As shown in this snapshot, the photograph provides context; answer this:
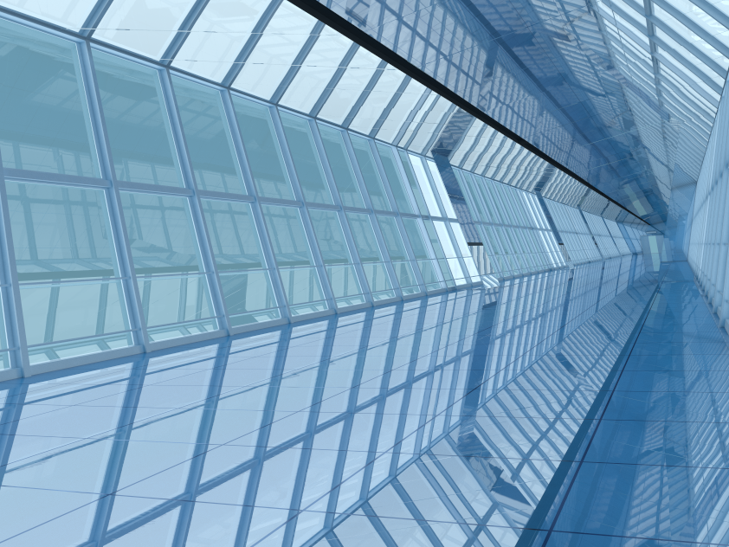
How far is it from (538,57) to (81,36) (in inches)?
276

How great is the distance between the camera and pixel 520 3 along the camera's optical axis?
27.9ft

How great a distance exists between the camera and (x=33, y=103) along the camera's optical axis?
48.5 metres

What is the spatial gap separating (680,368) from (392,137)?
1473 cm

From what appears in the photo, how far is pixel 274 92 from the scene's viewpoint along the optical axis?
14.1 m

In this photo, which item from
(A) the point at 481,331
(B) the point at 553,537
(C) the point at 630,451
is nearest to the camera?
(B) the point at 553,537

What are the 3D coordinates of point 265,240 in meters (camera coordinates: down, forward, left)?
(-0.61, 14.11, 1.84)

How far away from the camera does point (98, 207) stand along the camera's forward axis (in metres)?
45.8

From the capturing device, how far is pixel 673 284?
19970 mm

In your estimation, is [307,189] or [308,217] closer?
[308,217]

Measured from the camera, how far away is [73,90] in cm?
4760

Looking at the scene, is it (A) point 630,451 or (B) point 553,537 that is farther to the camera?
(A) point 630,451

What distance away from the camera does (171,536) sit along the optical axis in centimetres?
328

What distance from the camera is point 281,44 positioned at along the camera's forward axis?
30.5 ft

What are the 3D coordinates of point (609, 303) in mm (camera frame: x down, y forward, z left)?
(475, 14466, -4495)

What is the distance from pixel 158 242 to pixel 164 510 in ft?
136

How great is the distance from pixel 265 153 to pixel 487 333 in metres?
31.8

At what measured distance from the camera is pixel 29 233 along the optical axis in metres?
48.0

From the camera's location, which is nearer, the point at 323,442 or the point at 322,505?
the point at 322,505

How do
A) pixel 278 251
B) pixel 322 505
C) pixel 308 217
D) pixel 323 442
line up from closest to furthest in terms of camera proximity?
pixel 322 505
pixel 323 442
pixel 308 217
pixel 278 251

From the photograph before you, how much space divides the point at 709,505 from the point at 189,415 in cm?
357

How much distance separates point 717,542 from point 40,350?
4936cm

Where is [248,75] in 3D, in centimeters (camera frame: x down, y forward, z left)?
(-331, 1239, 203)
